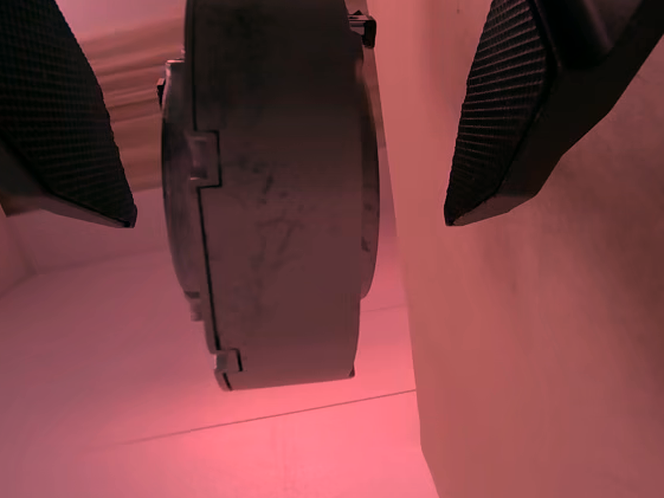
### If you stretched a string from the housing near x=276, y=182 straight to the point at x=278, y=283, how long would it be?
around 20 millimeters

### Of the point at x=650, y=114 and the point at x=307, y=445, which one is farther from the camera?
the point at x=307, y=445

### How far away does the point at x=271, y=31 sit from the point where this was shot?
around 86 millimeters

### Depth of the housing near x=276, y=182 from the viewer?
around 85 millimeters

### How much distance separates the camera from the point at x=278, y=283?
around 93 millimeters

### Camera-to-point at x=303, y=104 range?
around 83 millimeters

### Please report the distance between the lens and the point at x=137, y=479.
around 856 millimeters

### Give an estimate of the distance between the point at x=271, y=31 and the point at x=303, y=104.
around 16 millimeters

